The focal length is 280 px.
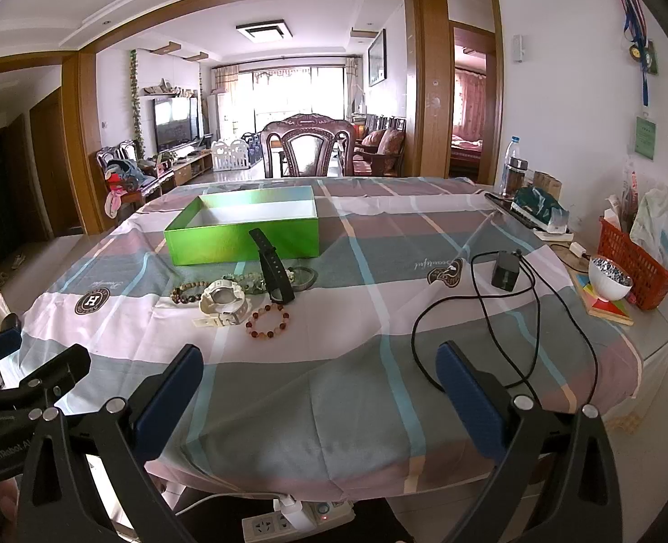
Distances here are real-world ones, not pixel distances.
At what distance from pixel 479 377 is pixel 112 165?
3686 mm

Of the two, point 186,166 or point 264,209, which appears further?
point 186,166

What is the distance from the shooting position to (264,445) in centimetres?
20.8

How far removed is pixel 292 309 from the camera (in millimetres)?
370

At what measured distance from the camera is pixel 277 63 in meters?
4.638

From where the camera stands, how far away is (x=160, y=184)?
297.2cm

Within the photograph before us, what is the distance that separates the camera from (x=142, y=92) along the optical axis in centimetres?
277.6

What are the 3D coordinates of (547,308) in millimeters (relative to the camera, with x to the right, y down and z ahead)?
(346, 62, 351)

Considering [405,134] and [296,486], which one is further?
[405,134]

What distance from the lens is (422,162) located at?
7.509 feet

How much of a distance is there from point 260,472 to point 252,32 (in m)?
5.023

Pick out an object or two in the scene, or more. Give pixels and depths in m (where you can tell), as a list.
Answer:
- white watch [224, 304]: 0.367 m
- black watch [273, 268]: 0.364 m
- red basket [637, 261]
- looping cable [478, 288]
- brown bead bracelet [188, 291]
- white bowl [610, 279]

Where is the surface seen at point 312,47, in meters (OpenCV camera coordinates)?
(-0.378, -4.597, 4.358)

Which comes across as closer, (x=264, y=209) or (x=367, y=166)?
(x=264, y=209)

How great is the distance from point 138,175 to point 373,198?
3.157 metres

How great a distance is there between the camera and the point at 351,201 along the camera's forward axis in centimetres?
67.9

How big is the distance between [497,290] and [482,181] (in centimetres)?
334.3

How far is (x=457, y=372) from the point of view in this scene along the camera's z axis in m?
0.088
